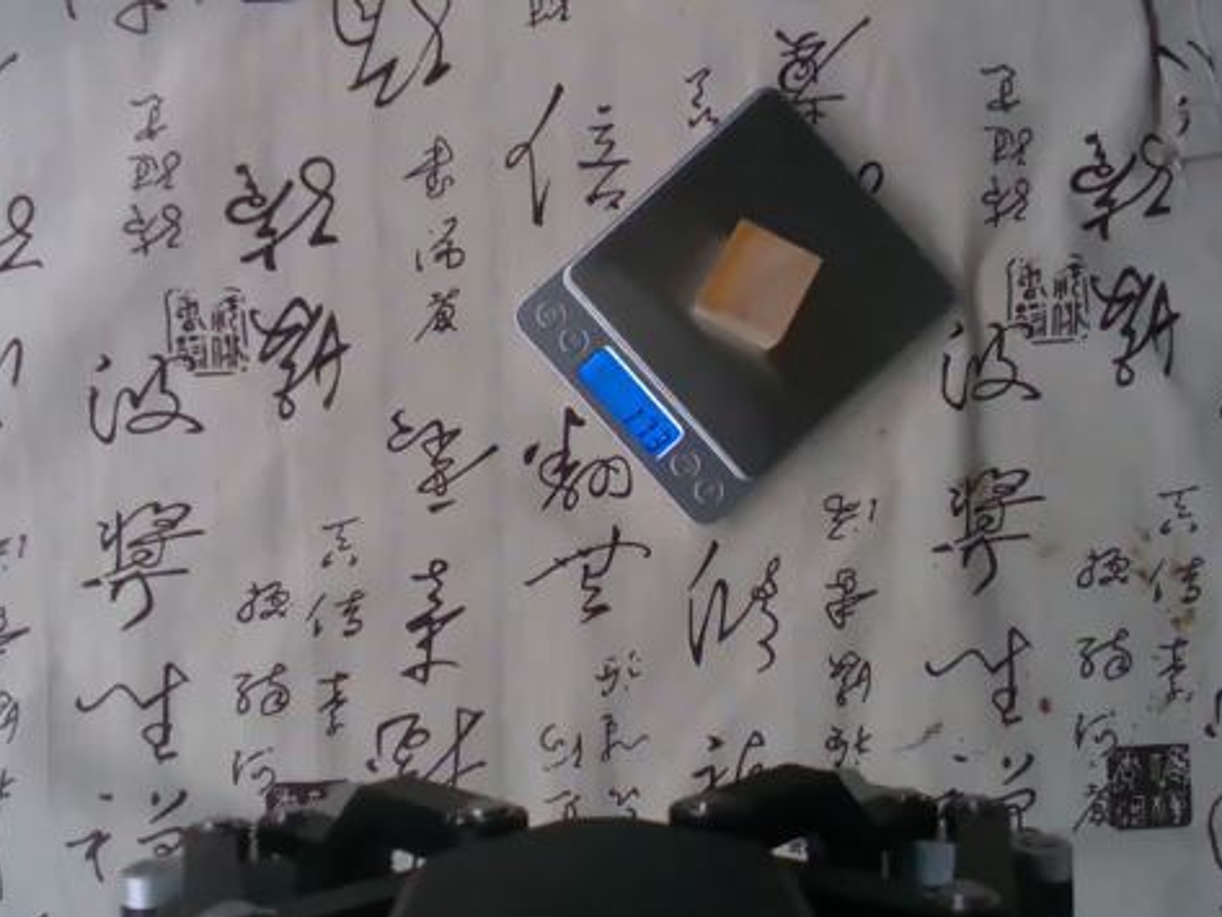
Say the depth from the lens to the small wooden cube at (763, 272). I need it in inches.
15.0
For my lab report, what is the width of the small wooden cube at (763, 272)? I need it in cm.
2.9
